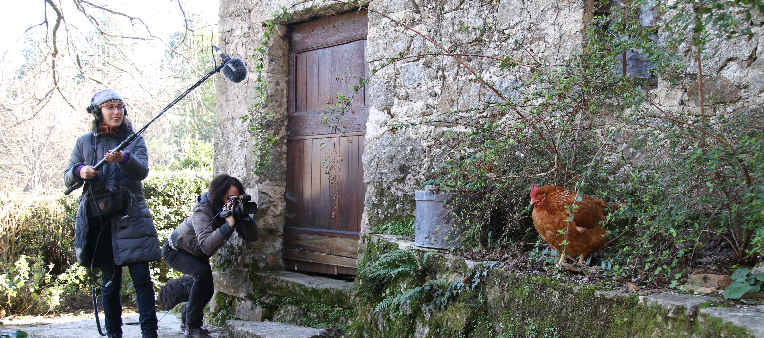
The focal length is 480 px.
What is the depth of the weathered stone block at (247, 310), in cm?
410.9
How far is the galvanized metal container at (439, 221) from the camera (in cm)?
275.8
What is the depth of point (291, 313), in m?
3.854
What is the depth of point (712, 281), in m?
1.691
